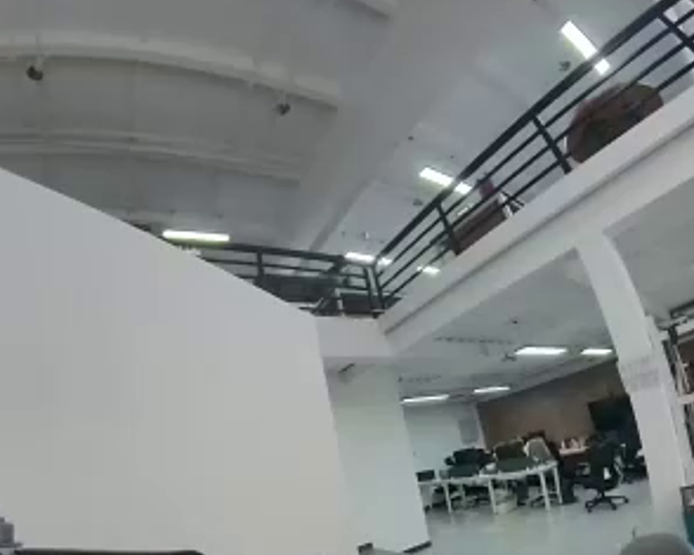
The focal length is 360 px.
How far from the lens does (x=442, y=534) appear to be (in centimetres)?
421.5

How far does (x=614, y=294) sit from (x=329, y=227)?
4.494 metres

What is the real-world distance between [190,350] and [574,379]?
6987 mm

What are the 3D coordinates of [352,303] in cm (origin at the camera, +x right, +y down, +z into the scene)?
(7.7, 33.1, 470.6)

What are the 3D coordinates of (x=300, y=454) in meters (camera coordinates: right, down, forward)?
(-0.210, 0.783, 1.449)

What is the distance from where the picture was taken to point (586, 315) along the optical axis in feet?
14.118

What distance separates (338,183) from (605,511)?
6190 mm

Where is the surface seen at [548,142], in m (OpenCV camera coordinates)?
(1.634, -1.189, 2.843)

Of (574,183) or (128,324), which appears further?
(574,183)

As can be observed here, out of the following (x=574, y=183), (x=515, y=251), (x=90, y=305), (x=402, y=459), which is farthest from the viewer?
(x=402, y=459)

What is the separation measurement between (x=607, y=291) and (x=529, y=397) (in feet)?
15.396

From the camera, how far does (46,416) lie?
92.6 centimetres

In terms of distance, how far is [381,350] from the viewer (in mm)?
3983

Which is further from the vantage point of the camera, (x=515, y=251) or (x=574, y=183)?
(x=515, y=251)

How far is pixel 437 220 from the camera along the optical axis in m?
3.938

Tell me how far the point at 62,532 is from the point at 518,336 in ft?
17.195

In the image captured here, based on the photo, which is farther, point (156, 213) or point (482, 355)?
point (156, 213)

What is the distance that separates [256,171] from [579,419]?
279.66 inches

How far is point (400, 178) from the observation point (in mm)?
6850

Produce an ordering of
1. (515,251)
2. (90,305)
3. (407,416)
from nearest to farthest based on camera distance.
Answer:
(90,305) → (515,251) → (407,416)

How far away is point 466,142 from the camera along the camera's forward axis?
252.28 inches

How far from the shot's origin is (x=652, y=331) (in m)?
1.871

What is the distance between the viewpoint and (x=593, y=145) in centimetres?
272.6
